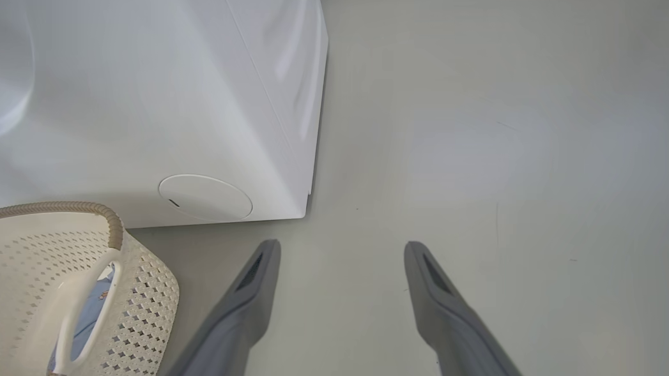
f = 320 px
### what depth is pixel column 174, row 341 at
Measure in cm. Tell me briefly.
Pixel column 174, row 341 sits 36.5 centimeters from the camera.

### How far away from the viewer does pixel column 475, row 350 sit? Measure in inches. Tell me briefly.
Looking through the camera, pixel column 475, row 350 is about 2.6 inches away.

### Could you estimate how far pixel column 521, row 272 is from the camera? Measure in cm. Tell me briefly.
Pixel column 521, row 272 has a depth from the camera of 33.1 centimeters.

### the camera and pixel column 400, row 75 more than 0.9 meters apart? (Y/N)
N

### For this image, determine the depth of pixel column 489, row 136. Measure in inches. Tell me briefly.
From the lens, pixel column 489, row 136 is about 17.4 inches away.

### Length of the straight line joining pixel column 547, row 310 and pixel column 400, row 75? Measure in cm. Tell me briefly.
The straight-line distance between pixel column 547, row 310 and pixel column 400, row 75 is 41.7 centimeters.

